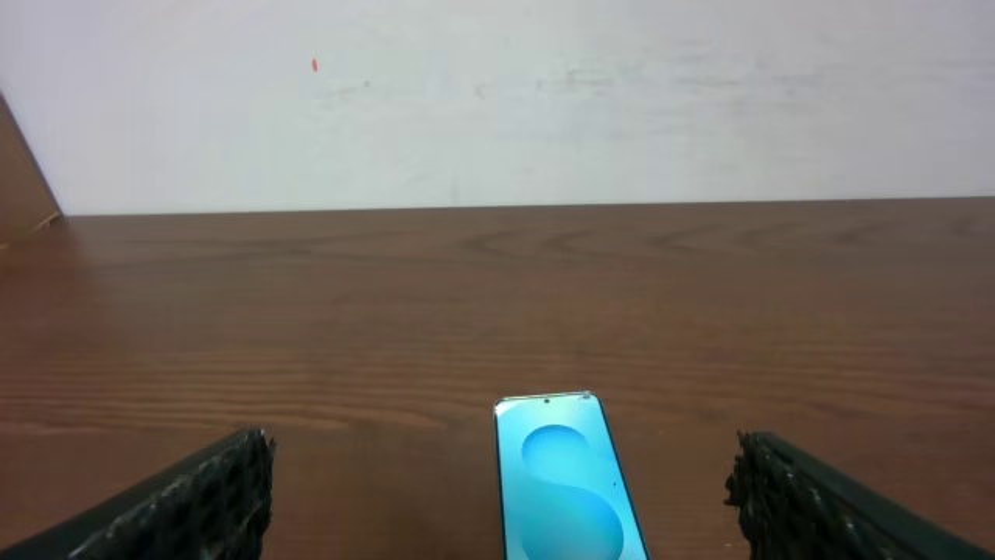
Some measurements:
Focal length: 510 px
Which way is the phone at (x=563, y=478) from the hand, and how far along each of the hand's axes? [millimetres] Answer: 34 mm right, 146 mm down, 129 mm forward
